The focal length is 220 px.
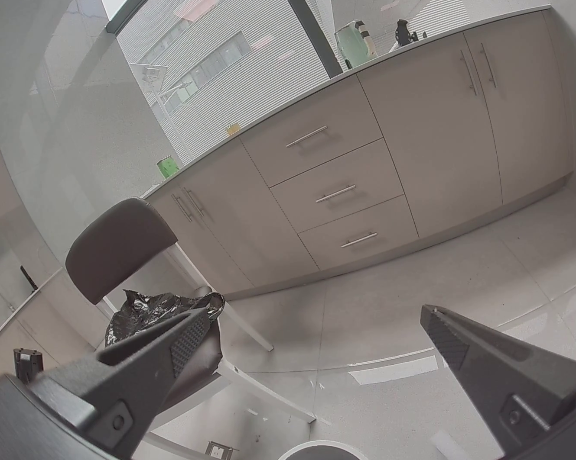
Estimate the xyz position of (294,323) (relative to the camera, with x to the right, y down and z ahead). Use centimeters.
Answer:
(2.2, 42.4, 98.5)

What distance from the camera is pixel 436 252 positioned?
843 mm

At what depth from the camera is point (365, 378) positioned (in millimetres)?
623

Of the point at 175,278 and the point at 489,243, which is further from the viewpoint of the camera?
the point at 175,278

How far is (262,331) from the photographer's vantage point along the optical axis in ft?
3.423

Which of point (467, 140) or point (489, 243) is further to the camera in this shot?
point (489, 243)

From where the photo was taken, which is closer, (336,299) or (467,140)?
(467,140)

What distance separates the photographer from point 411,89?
524 millimetres

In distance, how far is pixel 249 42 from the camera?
98.5 centimetres

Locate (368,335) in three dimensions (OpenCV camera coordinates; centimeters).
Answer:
(27.9, 38.7, 74.6)

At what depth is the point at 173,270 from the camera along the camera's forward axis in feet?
4.026

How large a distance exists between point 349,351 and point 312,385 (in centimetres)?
17.5

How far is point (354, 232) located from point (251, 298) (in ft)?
2.517

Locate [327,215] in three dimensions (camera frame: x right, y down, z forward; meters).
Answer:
(0.148, -0.055, 0.840)

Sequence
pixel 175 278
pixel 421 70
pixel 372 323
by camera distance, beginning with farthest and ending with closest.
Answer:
pixel 175 278 → pixel 372 323 → pixel 421 70

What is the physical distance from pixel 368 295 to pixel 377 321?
138mm

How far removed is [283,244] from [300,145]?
1.432 feet

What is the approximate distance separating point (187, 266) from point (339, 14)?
132.0 centimetres

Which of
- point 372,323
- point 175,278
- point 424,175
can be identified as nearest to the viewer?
point 424,175

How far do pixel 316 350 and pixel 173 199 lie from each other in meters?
0.872

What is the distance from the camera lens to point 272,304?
1.177m

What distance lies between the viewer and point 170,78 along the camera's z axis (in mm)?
1190

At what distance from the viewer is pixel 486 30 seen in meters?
0.343
